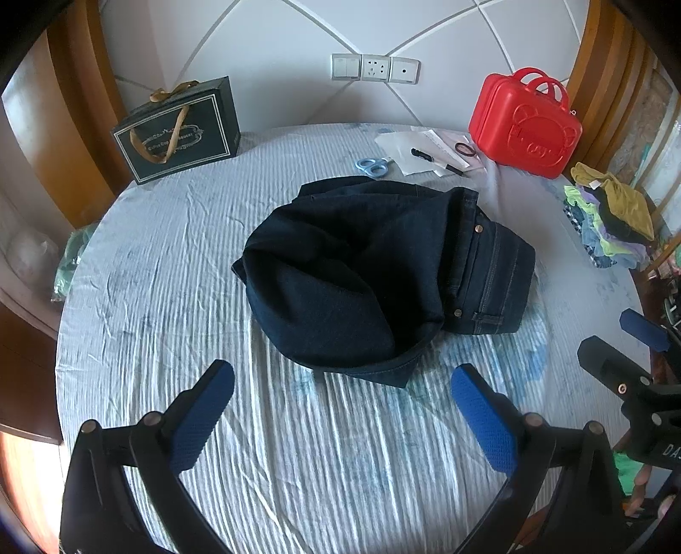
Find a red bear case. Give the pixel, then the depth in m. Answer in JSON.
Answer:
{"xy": [525, 124], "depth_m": 0.387}

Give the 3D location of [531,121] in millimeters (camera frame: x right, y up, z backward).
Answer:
(428, 371, -374)

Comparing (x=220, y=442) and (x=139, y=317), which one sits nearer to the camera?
(x=220, y=442)

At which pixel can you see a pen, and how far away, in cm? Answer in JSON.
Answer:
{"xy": [425, 155], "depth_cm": 48.7}

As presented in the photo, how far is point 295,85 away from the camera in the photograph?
525 mm

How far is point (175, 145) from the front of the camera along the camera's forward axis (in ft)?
1.283

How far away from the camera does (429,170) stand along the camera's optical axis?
18.82 inches

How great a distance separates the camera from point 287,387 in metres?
0.287

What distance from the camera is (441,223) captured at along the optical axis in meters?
0.274

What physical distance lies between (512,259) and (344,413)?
0.286m

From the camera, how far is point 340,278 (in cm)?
27.4

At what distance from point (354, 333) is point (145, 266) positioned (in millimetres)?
362

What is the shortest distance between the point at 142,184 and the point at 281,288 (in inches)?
20.34

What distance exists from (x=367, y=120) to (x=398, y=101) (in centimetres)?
11.1

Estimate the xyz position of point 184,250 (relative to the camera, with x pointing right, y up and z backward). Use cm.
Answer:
(-25.1, 6.1, -36.9)

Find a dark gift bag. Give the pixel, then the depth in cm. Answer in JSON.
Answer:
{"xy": [178, 132], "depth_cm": 37.2}

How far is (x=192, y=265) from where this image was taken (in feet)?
1.166

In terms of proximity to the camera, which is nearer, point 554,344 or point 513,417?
point 513,417

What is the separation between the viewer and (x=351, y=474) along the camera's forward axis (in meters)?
0.244

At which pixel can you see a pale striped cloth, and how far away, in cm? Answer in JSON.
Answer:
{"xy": [297, 447], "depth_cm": 25.6}
